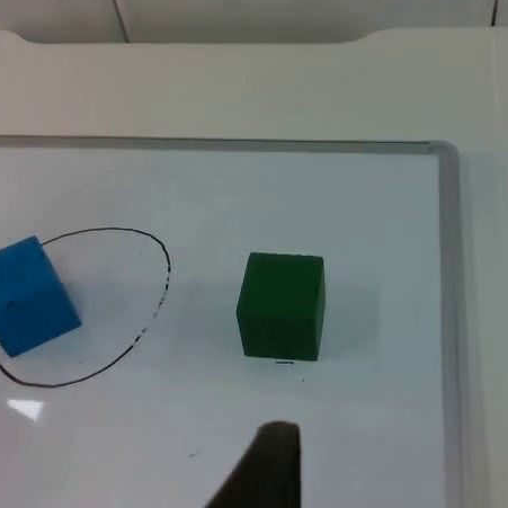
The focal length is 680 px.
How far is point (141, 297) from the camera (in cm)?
48.9
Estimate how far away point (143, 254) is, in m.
0.517
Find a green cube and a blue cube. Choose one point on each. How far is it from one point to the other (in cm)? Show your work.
Green cube: at (283, 306), depth ≈ 41.2 cm
Blue cube: at (20, 295), depth ≈ 43.0 cm
Difference across the image ≈ 16.4 cm
Depth difference = 43.0 - 41.2 = 1.8 cm
Straight-line distance = √(difference across the image² + depth difference²) = √(16.4² + 1.8²) = 16.5 cm
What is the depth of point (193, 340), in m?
0.462
